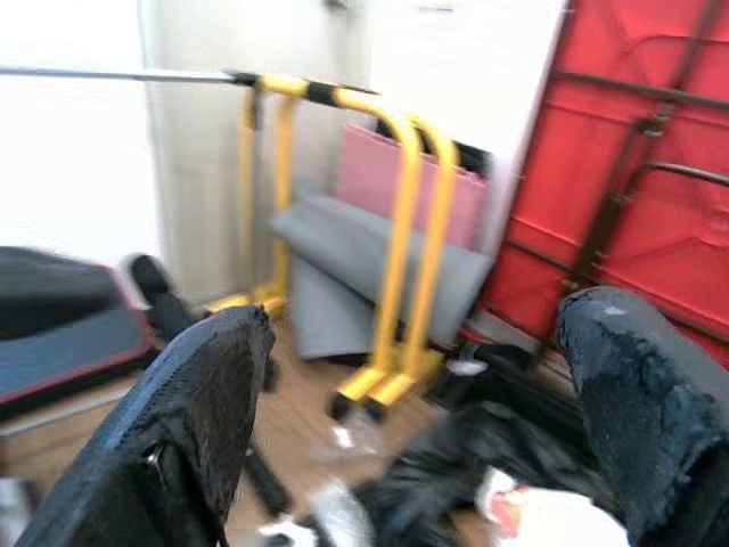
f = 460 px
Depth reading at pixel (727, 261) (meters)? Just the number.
0.895
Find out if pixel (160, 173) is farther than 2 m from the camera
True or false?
false
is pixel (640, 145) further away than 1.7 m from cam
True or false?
false
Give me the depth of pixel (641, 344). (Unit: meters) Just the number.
0.074
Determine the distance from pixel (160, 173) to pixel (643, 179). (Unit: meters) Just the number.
1.151
